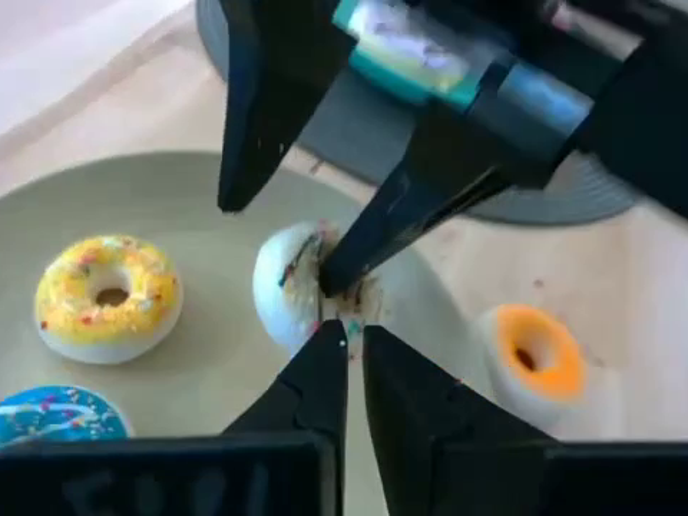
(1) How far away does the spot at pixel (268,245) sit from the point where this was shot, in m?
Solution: 0.138 meters
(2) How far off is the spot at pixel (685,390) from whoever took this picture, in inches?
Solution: 8.8 inches
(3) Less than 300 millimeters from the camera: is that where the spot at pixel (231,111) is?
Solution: Yes
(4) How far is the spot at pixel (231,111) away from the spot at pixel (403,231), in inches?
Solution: 2.7 inches
